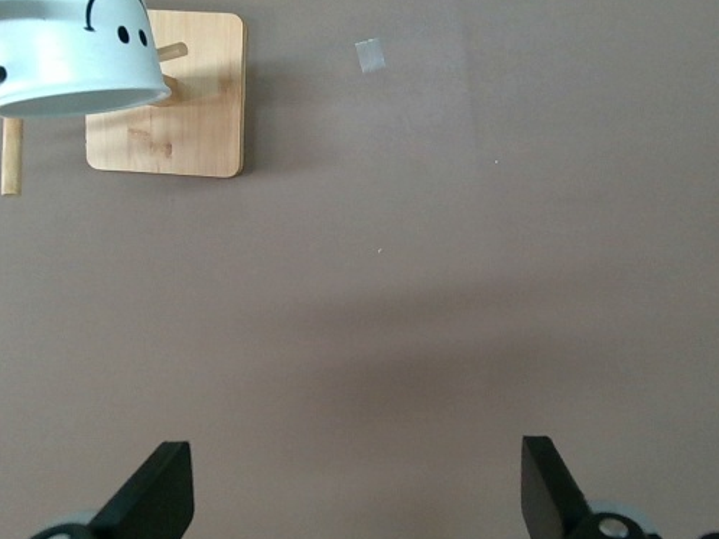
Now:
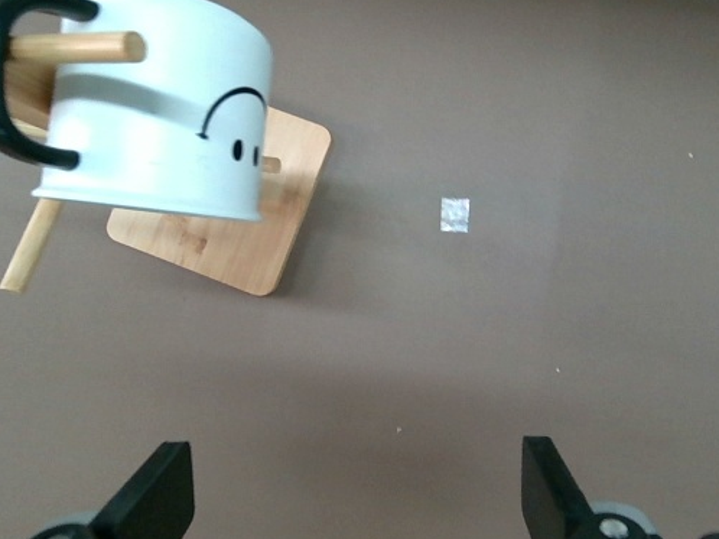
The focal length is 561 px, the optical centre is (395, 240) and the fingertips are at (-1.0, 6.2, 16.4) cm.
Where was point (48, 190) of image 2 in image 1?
out of view
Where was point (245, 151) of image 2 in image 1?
[130, 34]
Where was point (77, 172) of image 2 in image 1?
[8, 81]
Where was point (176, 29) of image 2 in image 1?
out of view
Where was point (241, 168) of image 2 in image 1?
[132, 48]
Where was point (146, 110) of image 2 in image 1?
[38, 18]
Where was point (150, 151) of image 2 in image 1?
[53, 49]
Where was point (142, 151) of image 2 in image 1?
[47, 51]
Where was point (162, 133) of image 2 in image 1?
[57, 33]
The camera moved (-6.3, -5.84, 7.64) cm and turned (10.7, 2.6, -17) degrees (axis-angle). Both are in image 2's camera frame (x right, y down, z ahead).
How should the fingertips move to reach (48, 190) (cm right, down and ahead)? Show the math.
Same point in image 1: out of view, so can't triangulate
Estimated depth ≈ 21.6 cm
Right of the camera ≈ -13.5 cm
Down from the camera ≈ -2.0 cm
From the fingertips = (right, down, depth) − fingertips = (-13.5, -2.0, 21.6) − (-1.0, 6.2, 16.4) = (-12.5, -8.2, 5.2) cm
Would closing now pinch that exact spot? no
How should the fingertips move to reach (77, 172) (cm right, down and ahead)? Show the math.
Same point in image 1: (8, 81)
Lens distortion: small
Without the rotation = (8, 81) rotated by (-10.7, -2.6, 17) degrees = (39, 79)
Parallax in y = 79 − 172 = -93 px
Pixels from centre = 79 − 240 = -161 px
Depth = (focal length × move down − pixels from centre × move ahead) / parallax = (561 × (-5.84) − (-161) × 7.64) / (-93) = (-3276.24 − (-1230.04)) / (-93) = -2046.2 / (-93) = 22.0 cm
Right of the camera = (x − centre x) × depth / focal length = (77 − 395) × 22.0 / 561 = -12.5 cm
Down from the camera = (y − centre y) × depth / focal length = (172 − 240) × 22.0 / 561 = -2.7 cm
From the fingertips = (right, down, depth) − fingertips = (-12.5, -2.7, 22.0) − (-1.0, 6.2, 16.4) = (-11.5, -8.9, 5.6) cm
Would closing now pinch that exact spot? no
